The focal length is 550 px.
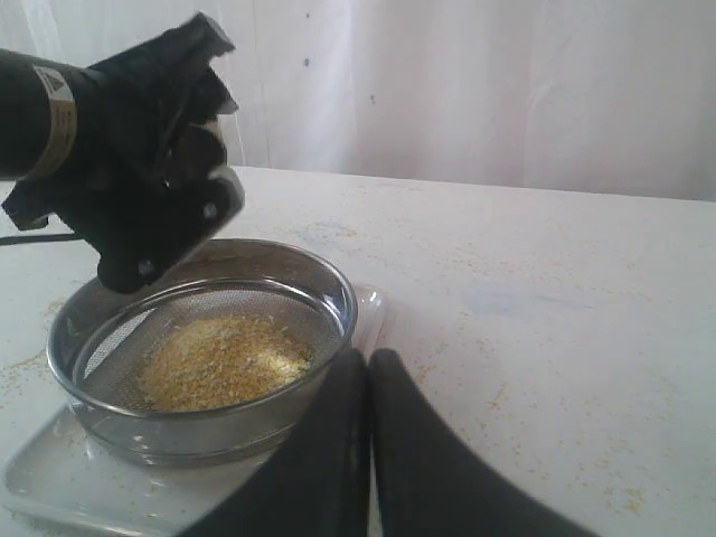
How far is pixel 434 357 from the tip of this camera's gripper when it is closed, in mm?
310

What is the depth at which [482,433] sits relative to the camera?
1.160 feet

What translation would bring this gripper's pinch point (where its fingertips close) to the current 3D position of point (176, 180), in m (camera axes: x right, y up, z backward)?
(-0.093, 0.067, -0.160)

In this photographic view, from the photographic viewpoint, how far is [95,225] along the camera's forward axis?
271mm

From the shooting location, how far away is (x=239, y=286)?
0.49 metres

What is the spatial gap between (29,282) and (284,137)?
0.43 meters

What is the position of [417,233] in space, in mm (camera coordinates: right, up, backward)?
(67, 14, -607)

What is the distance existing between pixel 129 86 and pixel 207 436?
0.19 meters

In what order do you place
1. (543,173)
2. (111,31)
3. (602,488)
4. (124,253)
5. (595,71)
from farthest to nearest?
(111,31) → (543,173) → (595,71) → (602,488) → (124,253)

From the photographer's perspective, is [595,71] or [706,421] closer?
[706,421]

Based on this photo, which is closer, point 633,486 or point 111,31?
point 633,486

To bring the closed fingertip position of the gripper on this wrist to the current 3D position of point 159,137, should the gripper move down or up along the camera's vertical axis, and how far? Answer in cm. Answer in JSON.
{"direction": "up", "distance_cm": 8.7}

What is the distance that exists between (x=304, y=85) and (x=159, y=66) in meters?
0.56

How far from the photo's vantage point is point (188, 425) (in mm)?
303

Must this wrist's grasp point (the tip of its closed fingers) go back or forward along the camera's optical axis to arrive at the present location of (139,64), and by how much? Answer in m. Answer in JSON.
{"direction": "forward", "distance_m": 0.147}

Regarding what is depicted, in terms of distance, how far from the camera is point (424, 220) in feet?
2.07

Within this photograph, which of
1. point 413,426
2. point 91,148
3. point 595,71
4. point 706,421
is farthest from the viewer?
point 595,71

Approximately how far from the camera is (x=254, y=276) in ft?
1.58

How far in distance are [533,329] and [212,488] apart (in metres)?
0.27

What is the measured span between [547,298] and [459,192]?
24.6cm

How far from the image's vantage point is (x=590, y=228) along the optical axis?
0.61m

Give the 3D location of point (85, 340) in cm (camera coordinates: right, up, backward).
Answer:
(-19.8, -6.9, -40.7)

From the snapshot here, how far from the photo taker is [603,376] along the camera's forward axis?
39.8 cm

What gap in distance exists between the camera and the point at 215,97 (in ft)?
0.98

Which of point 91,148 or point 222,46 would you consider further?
point 222,46

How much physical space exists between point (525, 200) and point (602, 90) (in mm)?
171

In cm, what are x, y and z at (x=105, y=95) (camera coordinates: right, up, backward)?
(-11.6, 6.9, -25.6)
